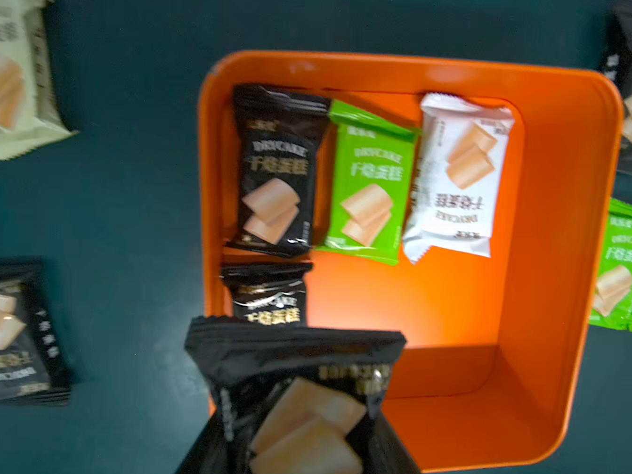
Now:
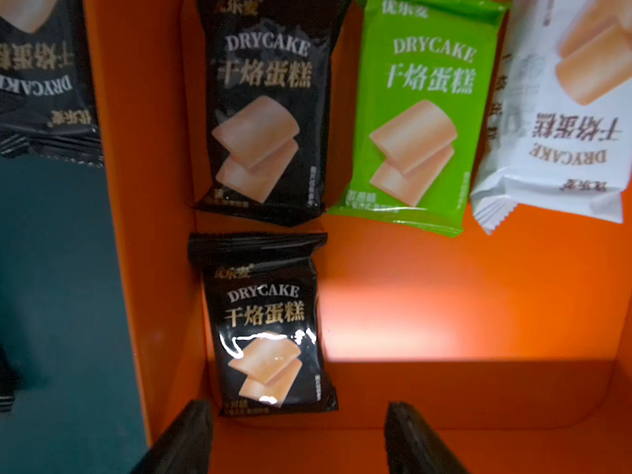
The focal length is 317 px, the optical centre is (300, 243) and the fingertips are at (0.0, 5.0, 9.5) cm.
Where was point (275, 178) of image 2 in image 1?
[283, 229]
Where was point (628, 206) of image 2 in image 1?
[493, 247]
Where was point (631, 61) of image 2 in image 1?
[486, 166]
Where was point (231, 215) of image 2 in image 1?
[250, 251]
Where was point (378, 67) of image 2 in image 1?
[346, 164]
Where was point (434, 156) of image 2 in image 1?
[379, 216]
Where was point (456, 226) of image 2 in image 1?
[394, 258]
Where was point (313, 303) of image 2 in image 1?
[304, 309]
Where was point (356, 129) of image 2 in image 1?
[332, 199]
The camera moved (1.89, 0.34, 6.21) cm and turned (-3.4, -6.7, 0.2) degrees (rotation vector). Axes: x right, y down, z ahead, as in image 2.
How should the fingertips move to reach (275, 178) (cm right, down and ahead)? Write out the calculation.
Match in image 1: (283, 229)
Lens distortion: small
Corrected for the turn = (283, 229) rotated by (3.4, 6.7, -0.2) degrees = (320, 210)
Disparity in x = 320 − 275 = 45 px
Pixels from centre = 320 − 300 = 20 px
Depth = (focal length × move right − pixels from centre × move ahead) ÷ disparity = (317 × 1.89 − 20 × 6.21) ÷ 45 = (599.13 − 124.2) ÷ 45 = 474.93 ÷ 45 = 10.6 cm
Right of the camera ≈ -0.8 cm
Down from the camera ≈ -2.0 cm
From the fingertips = (right, down, depth) − fingertips = (-0.8, -2.0, 10.6) − (0.0, 5.0, 9.5) = (-0.8, -7.0, 1.1) cm
Between the fingers? no
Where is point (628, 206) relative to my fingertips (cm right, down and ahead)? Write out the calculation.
Match in image 1: (493, 247)
Lens distortion: small
Corrected for the turn = (493, 247) rotated by (3.4, 6.7, -0.2) degrees = (548, 227)
Disparity in x = 548 − 628 = -80 px
Pixels from centre = 548 − 300 = 248 px
Depth = (focal length × move right − pixels from centre × move ahead) ÷ disparity = (317 × 1.89 − 248 × 6.21) ÷ (-80) = (599.13 − 1540.08) ÷ (-80) = -940.95 ÷ (-80) = 11.8 cm
Right of the camera = (x − centre x) × depth ÷ focal length = (628 − 300) × 11.8 ÷ 317 = 12.2 cm
Down from the camera = (y − centre y) × depth ÷ focal length = (206 − 243) × 11.8 ÷ 317 = -1.4 cm
From the fingertips = (right, down, depth) − fingertips = (12.2, -1.4, 11.8) − (0.0, 5.0, 9.5) = (12.2, -6.4, 2.3) cm
Between the fingers? no
